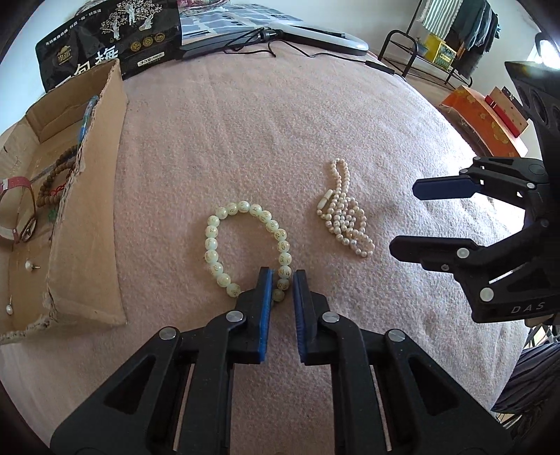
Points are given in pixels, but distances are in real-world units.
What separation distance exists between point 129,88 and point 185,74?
8.4 cm

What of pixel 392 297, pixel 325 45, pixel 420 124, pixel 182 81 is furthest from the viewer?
pixel 325 45

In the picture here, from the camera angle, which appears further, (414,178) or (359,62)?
(359,62)

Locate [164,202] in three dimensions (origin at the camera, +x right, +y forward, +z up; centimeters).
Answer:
(-7.9, 13.1, 1.2)

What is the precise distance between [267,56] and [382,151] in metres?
0.240

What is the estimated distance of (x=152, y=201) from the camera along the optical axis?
0.130 meters

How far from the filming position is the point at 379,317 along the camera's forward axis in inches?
4.64

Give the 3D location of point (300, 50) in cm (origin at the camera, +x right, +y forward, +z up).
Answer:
(3.4, 29.0, 29.6)

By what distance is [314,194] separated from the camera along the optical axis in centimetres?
15.1

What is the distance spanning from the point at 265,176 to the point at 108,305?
13.2cm

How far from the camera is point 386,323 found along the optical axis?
0.382 feet

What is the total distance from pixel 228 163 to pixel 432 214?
7.25 inches

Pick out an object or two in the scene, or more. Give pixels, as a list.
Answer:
- pale green bead bracelet (245, 245)

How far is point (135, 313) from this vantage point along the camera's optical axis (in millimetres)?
96

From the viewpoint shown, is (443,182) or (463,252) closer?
(463,252)

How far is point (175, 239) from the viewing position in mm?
121

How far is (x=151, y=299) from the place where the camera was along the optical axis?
0.335 ft

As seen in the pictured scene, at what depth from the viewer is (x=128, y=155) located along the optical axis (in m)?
0.145
